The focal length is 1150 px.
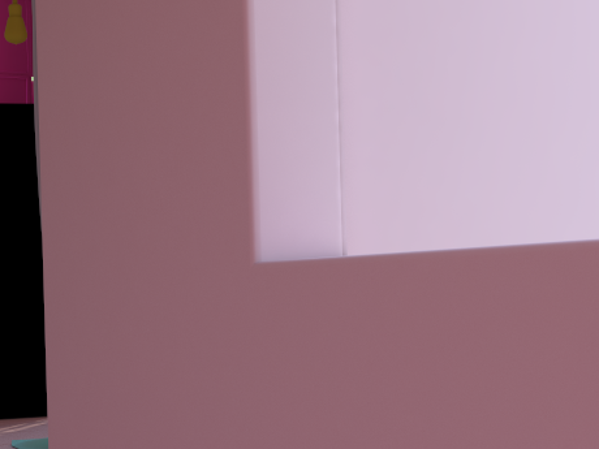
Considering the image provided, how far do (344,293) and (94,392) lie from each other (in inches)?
53.7

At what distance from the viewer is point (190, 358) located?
9.12 ft

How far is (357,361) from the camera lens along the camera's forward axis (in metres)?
2.17

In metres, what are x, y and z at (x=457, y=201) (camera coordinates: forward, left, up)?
(2.92, -0.39, 0.06)

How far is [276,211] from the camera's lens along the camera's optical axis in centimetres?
255

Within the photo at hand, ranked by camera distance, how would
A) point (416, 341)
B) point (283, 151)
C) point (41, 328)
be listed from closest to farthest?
point (416, 341)
point (283, 151)
point (41, 328)

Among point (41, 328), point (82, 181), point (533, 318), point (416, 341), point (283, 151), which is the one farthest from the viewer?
point (41, 328)

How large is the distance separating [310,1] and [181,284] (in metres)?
0.74

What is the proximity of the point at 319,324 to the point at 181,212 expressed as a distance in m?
0.67

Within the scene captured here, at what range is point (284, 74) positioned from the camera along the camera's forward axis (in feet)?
8.48

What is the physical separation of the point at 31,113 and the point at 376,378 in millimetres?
6488

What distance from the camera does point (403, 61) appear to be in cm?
285

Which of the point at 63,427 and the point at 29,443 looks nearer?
the point at 63,427

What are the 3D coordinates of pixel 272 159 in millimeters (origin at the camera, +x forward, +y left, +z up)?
(2557, 60, 142)

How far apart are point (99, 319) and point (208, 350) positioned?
0.70 m

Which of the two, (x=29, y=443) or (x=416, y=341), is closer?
(x=416, y=341)

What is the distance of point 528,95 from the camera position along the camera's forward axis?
3.05 meters

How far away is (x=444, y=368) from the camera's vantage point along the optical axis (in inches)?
76.9

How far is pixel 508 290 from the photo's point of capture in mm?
1823

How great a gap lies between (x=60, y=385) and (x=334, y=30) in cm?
156

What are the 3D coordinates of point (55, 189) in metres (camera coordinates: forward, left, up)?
(3.61, 0.77, 0.11)

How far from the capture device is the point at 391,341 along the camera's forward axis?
208cm

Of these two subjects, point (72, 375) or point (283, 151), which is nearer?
point (283, 151)
